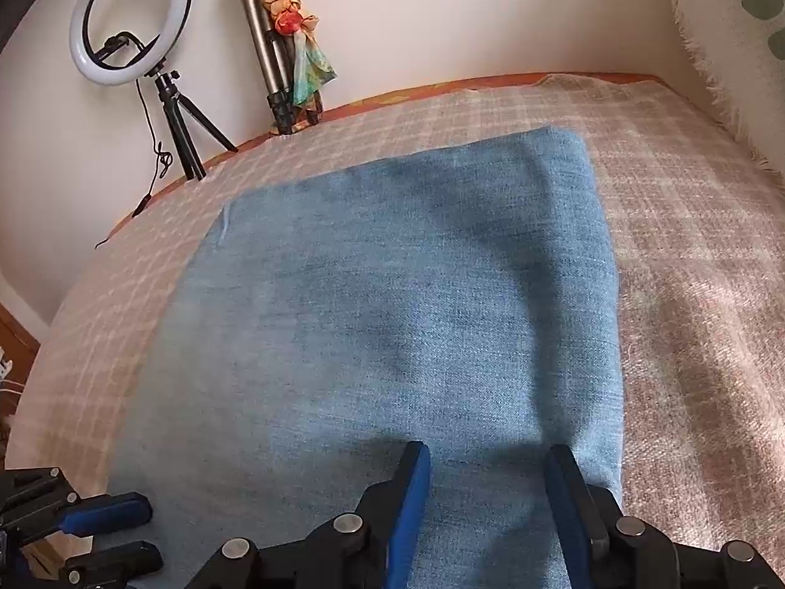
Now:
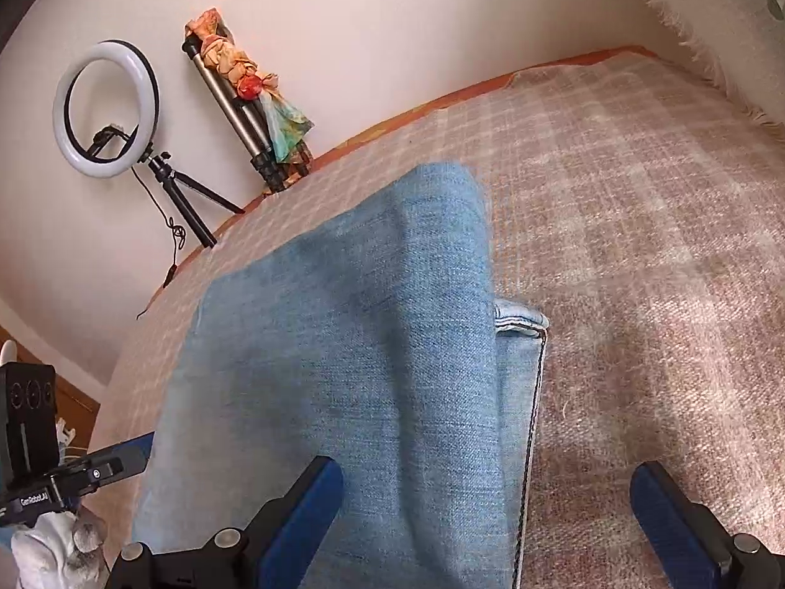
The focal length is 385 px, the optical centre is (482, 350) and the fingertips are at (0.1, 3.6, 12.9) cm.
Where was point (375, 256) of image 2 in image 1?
[509, 194]
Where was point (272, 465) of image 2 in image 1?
[357, 372]
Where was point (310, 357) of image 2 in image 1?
[422, 270]
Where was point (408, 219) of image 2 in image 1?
[548, 171]
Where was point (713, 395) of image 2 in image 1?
[738, 353]
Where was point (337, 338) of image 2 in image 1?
[454, 259]
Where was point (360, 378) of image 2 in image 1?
[490, 296]
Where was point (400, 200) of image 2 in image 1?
[536, 153]
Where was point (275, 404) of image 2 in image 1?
[369, 311]
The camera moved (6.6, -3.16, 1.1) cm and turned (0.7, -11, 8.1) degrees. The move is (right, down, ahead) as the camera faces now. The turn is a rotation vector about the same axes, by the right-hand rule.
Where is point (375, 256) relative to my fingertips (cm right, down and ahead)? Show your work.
Match in image 1: (509, 194)
Lens distortion: small
Without the rotation = (509, 194) rotated by (-0.7, 11, -8.1) degrees = (562, 188)
Parallax in x = 562 - 375 = 187 px
Pixels from centre = 562 - 482 = 80 px
Depth = (focal length * move right - pixels from centre * move ahead) / parallax = (385 * 6.6 - 80 * 1.1) / 187 = (2541 - 88) / 187 = 2453 / 187 = 13.1 cm
Right of the camera ~ -3.8 cm
Down from the camera ~ -3.3 cm
Offset = (right, down, depth) - fingertips = (-3.8, -3.3, 13.1) - (0.1, 3.6, 12.9) = (-3.9, -6.9, 0.2) cm
Would the fingertips close on that exact spot? no
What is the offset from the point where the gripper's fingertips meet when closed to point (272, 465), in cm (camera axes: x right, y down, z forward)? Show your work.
Match in image 1: (357, 372)
Lens distortion: too large to triangulate
Estimated depth ~ 13.3 cm
Right of the camera ~ -8.4 cm
Down from the camera ~ 4.6 cm
Offset = (right, down, depth) - fingertips = (-8.4, 4.6, 13.3) - (0.1, 3.6, 12.9) = (-8.5, 1.0, 0.4) cm
Would the fingertips close on that exact spot? no
